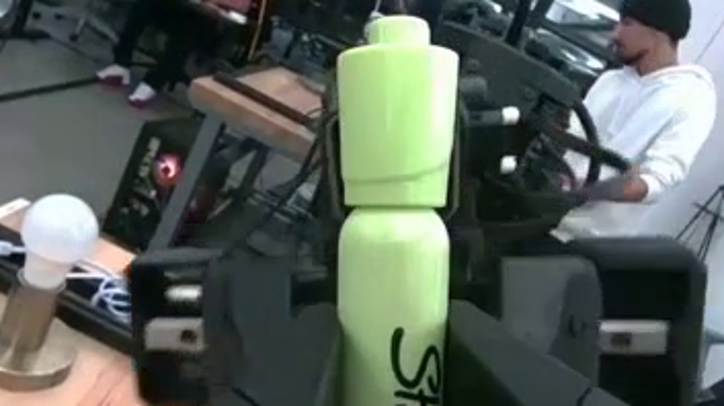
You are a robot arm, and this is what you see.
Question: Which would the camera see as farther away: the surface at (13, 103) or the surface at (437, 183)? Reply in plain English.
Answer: I think the surface at (13, 103).

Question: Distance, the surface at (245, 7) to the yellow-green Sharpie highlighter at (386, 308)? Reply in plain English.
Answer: ~4282 mm

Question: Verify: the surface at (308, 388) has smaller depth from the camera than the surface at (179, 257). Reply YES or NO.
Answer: YES

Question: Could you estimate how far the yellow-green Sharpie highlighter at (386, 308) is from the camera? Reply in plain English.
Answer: Roughly 92 mm.

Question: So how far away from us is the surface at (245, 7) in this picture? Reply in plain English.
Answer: Estimated at 4127 mm.

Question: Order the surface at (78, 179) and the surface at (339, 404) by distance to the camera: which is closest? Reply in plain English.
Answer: It's the surface at (339, 404).

